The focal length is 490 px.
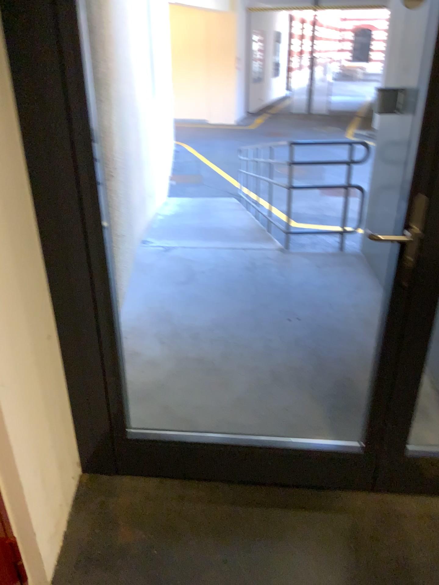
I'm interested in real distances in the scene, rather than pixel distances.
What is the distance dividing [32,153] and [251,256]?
2.57 metres

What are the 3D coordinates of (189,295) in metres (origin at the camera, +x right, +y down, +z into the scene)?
(-0.20, 0.06, 3.32)

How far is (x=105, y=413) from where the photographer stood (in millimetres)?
1825

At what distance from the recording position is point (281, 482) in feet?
6.19

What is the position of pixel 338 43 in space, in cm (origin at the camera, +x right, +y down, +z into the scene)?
(82, -165, 331)

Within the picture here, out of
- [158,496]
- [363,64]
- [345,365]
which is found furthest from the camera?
[363,64]

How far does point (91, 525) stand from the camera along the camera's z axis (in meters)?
1.73

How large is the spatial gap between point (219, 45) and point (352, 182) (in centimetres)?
144

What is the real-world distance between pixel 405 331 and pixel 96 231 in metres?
1.06

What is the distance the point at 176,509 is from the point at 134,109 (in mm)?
1939

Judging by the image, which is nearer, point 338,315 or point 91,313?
point 91,313

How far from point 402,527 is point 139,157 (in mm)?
2120

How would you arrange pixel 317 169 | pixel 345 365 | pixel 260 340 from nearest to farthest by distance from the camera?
pixel 345 365, pixel 260 340, pixel 317 169

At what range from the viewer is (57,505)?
5.61 ft

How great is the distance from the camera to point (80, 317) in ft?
5.35

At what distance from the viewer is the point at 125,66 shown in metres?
2.51

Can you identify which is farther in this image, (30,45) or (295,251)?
(295,251)

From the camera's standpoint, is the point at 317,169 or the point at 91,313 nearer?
the point at 91,313

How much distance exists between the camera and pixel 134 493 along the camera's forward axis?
1.85 meters

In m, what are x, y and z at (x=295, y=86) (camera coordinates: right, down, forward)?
(0.54, -1.41, 3.44)

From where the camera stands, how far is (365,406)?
68.8 inches

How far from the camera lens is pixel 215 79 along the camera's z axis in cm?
294

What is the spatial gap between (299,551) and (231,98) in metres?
2.37
